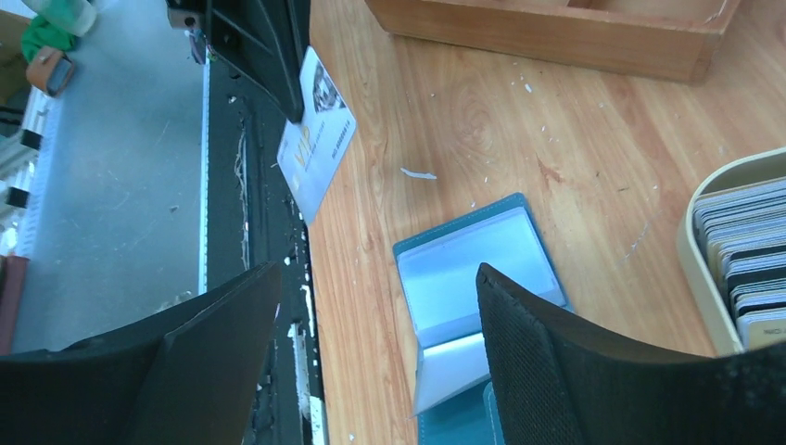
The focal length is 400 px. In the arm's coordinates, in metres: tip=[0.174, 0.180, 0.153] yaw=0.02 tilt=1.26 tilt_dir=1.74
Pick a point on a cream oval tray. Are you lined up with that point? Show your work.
Cream oval tray: pixel (760, 167)
Going straight down, the gripper lands at: (460, 314)
Error right in the picture ≈ 0.159 m
Error up in the picture ≈ 0.058 m
Picture right, in the arm's axes = (cos(yaw), sin(yaw)) = (cos(0.02), sin(0.02)) = (1.000, 0.020)
Picture up, in the arm's axes = (-sin(yaw), cos(yaw)) = (-0.020, 1.000)
Move = error right × picture right + error up × picture up = 0.159 × (1.000, 0.020) + 0.058 × (-0.020, 1.000) = (0.158, 0.061) m
Goal = tip + move = (0.174, 0.180) + (0.158, 0.061) = (0.332, 0.241) m
Distance to move = √(0.158² + 0.061²) = 0.169 m
Lined up (within 0.02 m)? 0.169 ≥ 0.02, so no
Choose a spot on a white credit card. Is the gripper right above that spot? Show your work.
White credit card: pixel (315, 139)
Going straight down, the gripper lands at: (460, 314)
Error right in the picture ≈ -0.041 m
Error up in the picture ≈ 0.077 m
Picture right, in the arm's axes = (cos(yaw), sin(yaw)) = (cos(0.02), sin(0.02)) = (1.000, 0.020)
Picture up, in the arm's axes = (-sin(yaw), cos(yaw)) = (-0.020, 1.000)
Move = error right × picture right + error up × picture up = -0.041 × (1.000, 0.020) + 0.077 × (-0.020, 1.000) = (-0.043, 0.076) m
Goal = tip + move = (0.174, 0.180) + (-0.043, 0.076) = (0.131, 0.256) m
Distance to move = √((-0.043)² + 0.076²) = 0.087 m
Lined up (within 0.02 m)? 0.087 ≥ 0.02, so no
